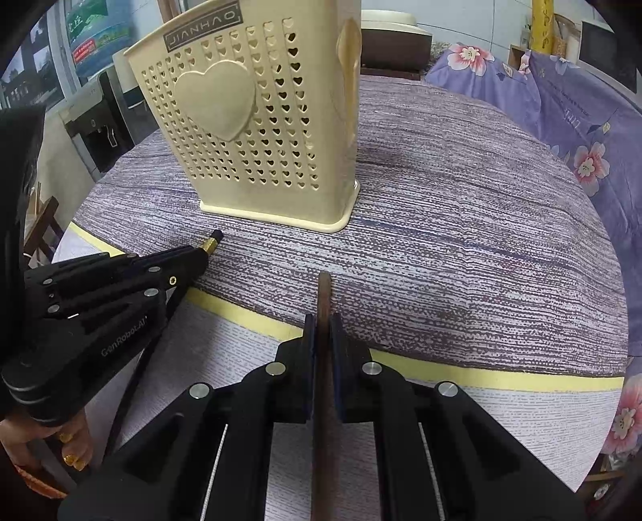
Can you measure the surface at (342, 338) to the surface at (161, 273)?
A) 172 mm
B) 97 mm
B
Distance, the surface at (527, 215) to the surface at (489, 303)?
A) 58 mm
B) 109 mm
B
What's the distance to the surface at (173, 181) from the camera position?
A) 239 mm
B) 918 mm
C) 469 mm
A
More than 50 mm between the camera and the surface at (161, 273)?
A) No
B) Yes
B
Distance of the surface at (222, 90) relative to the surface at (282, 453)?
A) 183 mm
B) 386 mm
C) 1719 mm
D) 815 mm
A
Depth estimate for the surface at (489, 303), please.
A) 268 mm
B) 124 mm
B
